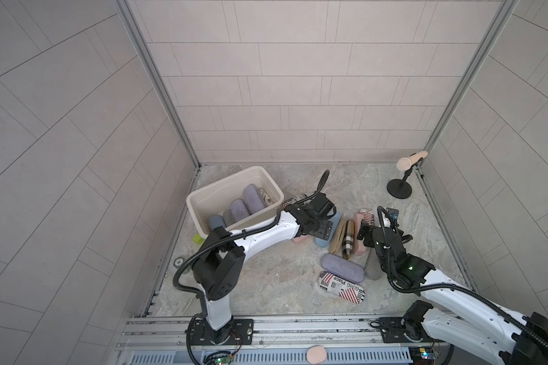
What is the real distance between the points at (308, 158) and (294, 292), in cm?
67.8
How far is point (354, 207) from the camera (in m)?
1.062
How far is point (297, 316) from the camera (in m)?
0.765
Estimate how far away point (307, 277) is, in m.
0.861
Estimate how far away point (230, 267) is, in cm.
44.6
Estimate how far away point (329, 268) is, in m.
0.852
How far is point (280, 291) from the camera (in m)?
0.824
